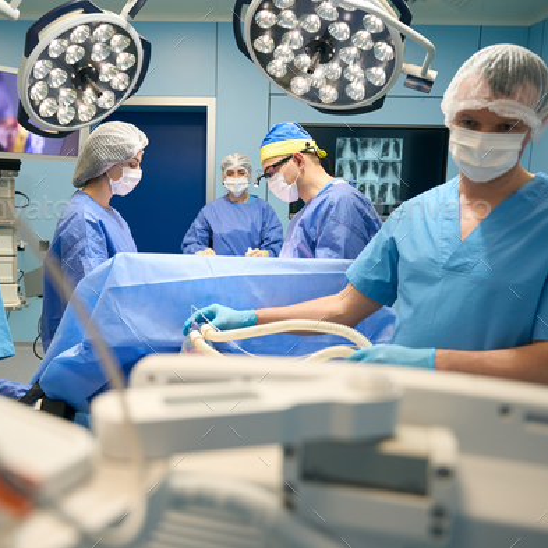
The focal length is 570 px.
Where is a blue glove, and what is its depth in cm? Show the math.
Location: (396, 356)
Edge pixels: (352, 354), (434, 357)
Size in pixels = √((434 − 352)² + (357 − 354)²) = 82 px
True size ≈ 17.2 cm
Distance = focal length × true size ÷ size in pixels = 570 × 17.2 ÷ 82 = 119.6 cm
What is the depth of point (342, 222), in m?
2.056
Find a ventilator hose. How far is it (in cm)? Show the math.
Location: (283, 329)
Edge pixels: (190, 335), (368, 339)
Size in pixels = √((368 − 190)² + (339 − 335)²) = 178 px
True size ≈ 45.1 cm
Distance = focal length × true size ÷ size in pixels = 570 × 45.1 ÷ 178 = 144.4 cm
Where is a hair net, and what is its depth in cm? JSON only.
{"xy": [504, 87], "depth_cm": 125.2}
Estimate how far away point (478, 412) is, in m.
0.610
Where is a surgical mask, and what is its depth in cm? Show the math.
Location: (484, 152)
Edge pixels: (449, 151), (519, 155)
Size in pixels = √((519 − 449)² + (155 − 151)²) = 70 px
True size ≈ 16.1 cm
Distance = focal length × true size ÷ size in pixels = 570 × 16.1 ÷ 70 = 131.1 cm
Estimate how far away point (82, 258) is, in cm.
216.4
